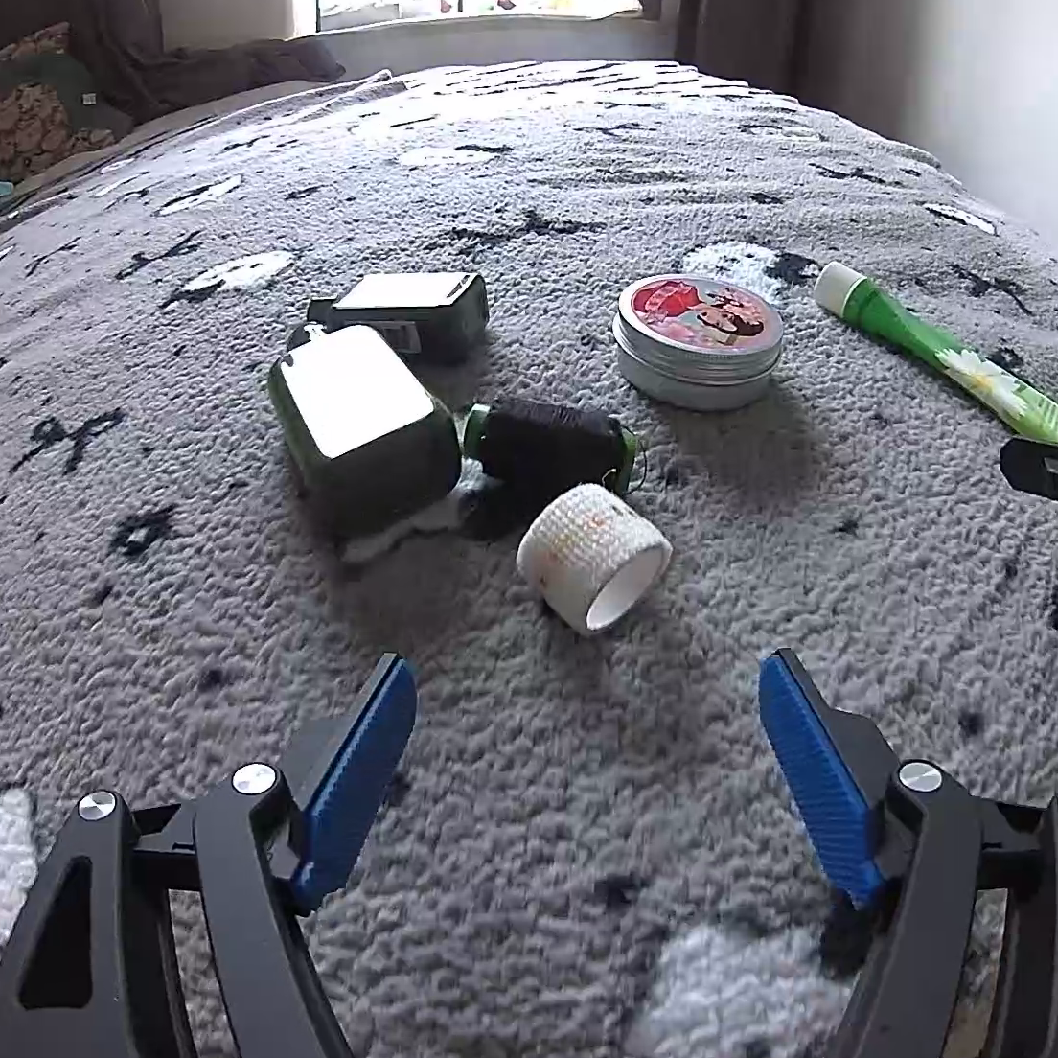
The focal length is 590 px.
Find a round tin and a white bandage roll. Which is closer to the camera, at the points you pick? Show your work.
Round tin: at (700, 343), depth ~ 20.4 cm
White bandage roll: at (588, 551), depth ~ 14.1 cm
Depths: 14.1 < 20.4
Closer to the camera: white bandage roll
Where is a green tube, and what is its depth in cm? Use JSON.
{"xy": [843, 291], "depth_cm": 27.1}
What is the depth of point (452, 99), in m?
0.607
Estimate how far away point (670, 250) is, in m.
0.314
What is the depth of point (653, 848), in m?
0.116
